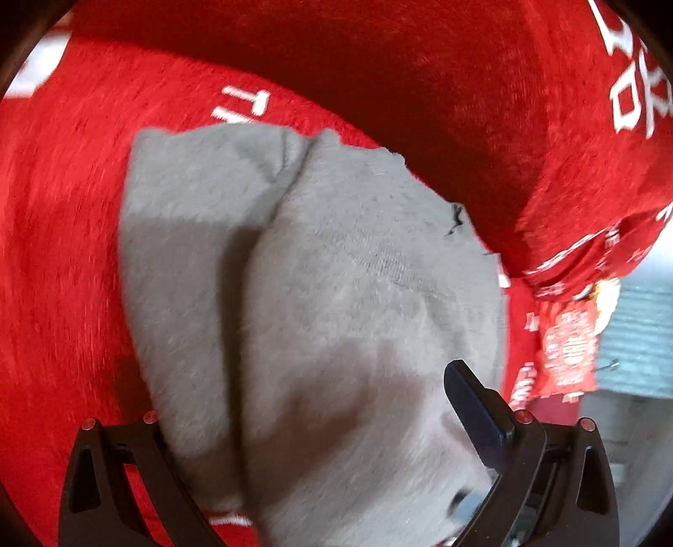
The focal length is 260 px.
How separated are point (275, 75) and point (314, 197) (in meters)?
0.107

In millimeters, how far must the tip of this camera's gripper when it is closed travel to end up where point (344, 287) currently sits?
47

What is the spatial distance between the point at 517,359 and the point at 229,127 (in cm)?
77.1

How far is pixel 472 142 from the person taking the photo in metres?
0.173

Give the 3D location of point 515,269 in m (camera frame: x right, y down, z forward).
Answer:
(0.385, -0.038, 0.471)

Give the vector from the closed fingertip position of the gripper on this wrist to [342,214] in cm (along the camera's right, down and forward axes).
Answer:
(0.3, -8.3, 3.8)

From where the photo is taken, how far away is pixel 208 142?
0.113m

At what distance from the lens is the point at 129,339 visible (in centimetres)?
9.8

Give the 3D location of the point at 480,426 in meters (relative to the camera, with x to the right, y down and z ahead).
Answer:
(0.051, 0.050, 0.073)

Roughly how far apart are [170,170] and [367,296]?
0.464 ft

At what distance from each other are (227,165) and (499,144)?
20.4 centimetres

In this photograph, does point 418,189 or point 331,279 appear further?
point 418,189

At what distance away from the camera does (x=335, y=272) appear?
0.159 metres

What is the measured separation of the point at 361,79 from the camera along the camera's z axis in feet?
0.452

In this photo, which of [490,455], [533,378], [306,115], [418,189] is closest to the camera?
[490,455]

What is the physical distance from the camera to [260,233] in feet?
0.428

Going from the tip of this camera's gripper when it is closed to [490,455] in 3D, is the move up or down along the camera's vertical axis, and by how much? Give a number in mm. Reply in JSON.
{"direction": "down", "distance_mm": 22}

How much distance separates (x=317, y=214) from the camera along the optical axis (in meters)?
0.154

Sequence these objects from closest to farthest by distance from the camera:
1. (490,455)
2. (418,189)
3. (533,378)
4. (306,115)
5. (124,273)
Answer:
1. (490,455)
2. (124,273)
3. (306,115)
4. (418,189)
5. (533,378)

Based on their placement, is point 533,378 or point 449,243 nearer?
point 449,243

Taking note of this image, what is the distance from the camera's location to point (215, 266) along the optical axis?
115 millimetres

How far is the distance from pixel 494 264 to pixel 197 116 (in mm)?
413

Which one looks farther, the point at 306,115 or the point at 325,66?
the point at 306,115

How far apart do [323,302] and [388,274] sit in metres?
0.064

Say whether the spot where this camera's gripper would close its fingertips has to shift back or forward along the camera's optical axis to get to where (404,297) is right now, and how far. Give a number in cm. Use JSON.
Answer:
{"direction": "forward", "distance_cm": 6.7}

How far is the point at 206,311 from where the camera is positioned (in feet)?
0.359

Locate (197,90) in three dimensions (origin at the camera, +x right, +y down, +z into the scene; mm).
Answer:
(-96, -133, 119)
